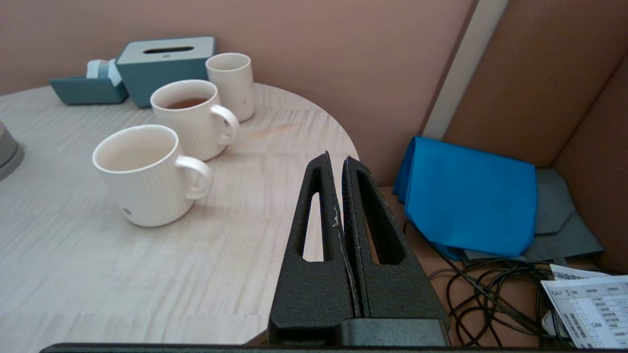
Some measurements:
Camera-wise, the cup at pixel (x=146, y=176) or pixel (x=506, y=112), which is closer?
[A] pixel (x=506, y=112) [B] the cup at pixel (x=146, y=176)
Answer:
B
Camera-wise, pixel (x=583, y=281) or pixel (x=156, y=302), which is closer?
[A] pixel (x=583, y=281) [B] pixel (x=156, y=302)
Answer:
B
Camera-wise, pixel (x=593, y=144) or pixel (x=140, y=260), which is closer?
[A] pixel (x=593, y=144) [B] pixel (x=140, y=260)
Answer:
B
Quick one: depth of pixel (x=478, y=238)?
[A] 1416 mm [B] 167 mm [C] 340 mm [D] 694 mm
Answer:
D
